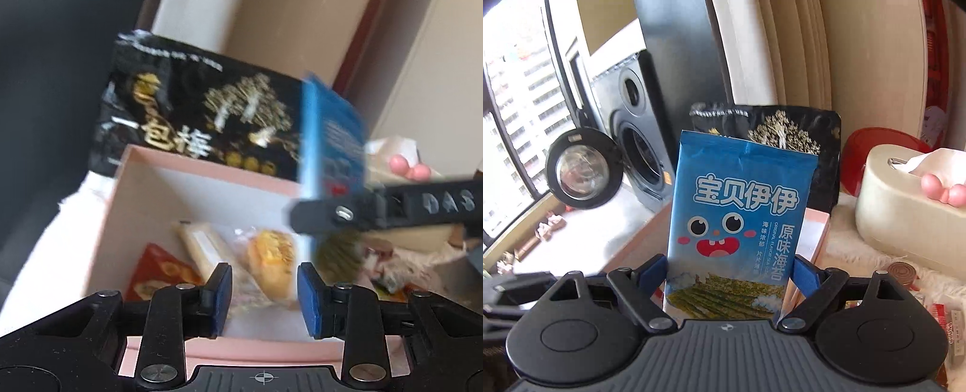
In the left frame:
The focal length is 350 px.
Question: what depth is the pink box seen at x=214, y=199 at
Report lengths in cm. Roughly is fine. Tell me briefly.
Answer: It's 35 centimeters away.

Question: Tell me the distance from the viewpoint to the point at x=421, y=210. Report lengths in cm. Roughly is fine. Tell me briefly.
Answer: 14 centimeters.

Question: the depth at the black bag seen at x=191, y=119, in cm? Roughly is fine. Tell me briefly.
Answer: That's 37 centimeters.

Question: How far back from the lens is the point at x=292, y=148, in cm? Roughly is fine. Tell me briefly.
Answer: Maybe 40 centimeters.

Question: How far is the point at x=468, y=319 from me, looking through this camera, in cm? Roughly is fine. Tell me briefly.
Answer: Roughly 7 centimeters.

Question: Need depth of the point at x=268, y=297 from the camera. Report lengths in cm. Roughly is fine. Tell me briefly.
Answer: 28 centimeters.

